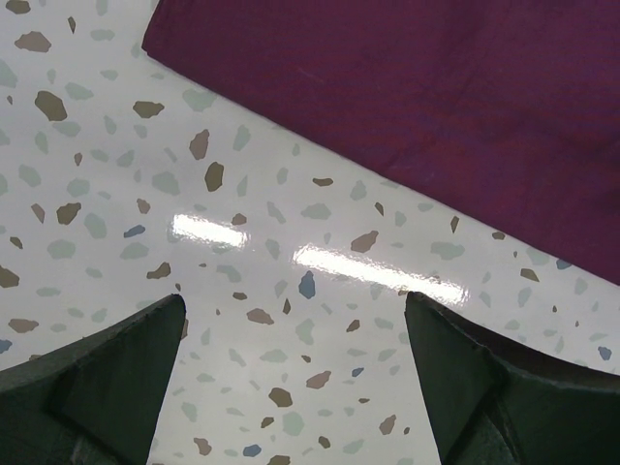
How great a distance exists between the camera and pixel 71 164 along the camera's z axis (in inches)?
9.92

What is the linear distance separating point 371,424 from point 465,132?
243mm

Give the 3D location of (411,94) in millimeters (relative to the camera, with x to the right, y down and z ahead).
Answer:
(63, -93, 249)

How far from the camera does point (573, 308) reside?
0.978 feet

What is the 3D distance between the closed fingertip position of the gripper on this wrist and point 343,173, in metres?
0.136

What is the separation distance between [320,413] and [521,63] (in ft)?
0.978

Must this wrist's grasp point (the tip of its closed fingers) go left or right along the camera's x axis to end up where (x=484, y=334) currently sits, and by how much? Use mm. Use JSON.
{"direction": "right", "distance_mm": 52}

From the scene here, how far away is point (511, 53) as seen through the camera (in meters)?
0.244

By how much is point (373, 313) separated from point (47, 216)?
244mm

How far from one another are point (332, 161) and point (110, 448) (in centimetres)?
20.7

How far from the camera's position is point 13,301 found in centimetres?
27.3

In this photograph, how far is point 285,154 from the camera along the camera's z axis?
25.8cm

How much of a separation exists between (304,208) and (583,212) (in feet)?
0.676

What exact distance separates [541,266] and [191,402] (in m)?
0.295

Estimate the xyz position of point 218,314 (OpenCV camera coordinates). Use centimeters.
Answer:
(-7.4, 5.9, 28.4)

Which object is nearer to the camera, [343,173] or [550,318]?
[343,173]

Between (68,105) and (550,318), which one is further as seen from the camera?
(550,318)

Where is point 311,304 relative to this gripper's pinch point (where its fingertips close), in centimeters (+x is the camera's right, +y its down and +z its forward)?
(0.5, 2.8, 13.8)

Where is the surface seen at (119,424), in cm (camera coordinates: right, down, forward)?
(-5.1, 4.9, 9.6)

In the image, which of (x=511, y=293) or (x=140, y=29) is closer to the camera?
(x=140, y=29)

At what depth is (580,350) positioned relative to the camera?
30.7 cm

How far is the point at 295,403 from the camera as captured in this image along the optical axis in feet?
1.005

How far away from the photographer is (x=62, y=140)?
9.77 inches

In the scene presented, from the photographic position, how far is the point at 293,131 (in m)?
0.253

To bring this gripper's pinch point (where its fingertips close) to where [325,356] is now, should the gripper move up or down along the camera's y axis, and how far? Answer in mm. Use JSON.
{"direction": "down", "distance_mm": 70}
